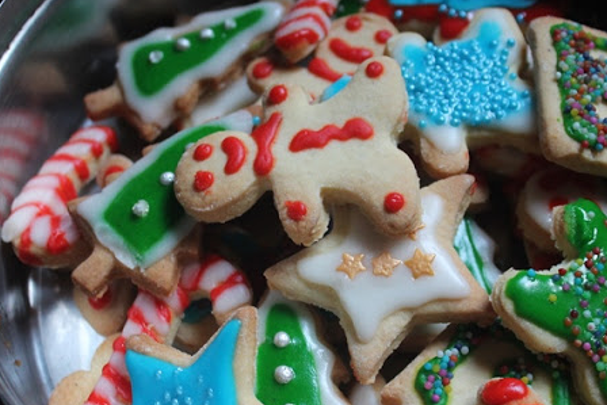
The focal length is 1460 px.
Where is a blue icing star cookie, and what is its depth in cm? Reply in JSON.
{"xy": [466, 91], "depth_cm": 45.5}
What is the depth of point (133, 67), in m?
0.483
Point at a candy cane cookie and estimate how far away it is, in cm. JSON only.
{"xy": [157, 328], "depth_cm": 45.6}
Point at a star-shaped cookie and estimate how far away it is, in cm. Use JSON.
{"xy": [388, 275], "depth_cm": 43.4}
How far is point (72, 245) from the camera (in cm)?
46.3
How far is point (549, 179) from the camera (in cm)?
45.7
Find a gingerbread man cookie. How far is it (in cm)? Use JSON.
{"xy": [310, 160], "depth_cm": 43.0}
